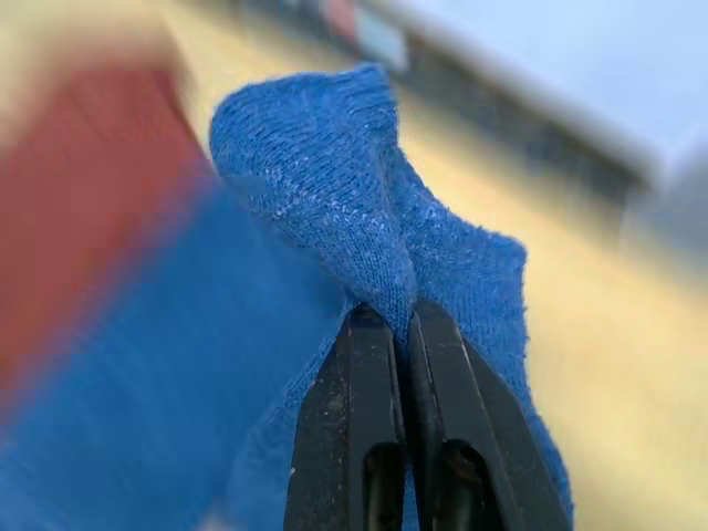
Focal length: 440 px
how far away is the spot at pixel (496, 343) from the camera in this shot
~114 mm
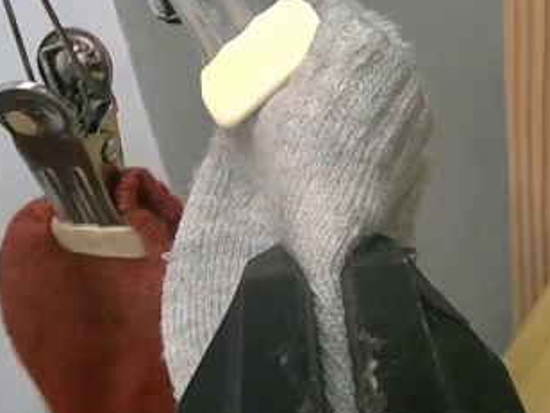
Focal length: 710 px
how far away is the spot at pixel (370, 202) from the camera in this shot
~91 mm
